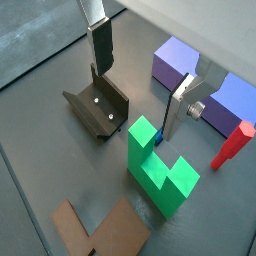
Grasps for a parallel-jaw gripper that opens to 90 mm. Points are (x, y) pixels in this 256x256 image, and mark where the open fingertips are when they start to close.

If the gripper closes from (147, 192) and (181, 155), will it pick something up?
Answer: Yes

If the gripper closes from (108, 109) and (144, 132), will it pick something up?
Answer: No

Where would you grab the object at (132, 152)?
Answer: [[166, 158], [197, 208]]

